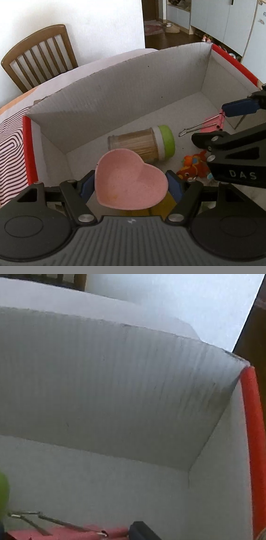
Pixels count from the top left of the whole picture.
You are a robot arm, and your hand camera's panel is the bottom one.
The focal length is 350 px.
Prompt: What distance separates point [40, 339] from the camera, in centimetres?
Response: Roughly 18.3 cm from the viewpoint.

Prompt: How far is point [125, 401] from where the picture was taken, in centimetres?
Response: Close to 21.0 cm.

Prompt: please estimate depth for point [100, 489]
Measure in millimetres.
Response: 229 mm.

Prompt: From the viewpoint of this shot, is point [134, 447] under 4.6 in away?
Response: No

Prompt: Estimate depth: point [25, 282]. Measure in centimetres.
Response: Estimated at 38.9 cm.

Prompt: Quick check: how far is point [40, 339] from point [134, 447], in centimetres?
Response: The distance is about 10.0 cm.

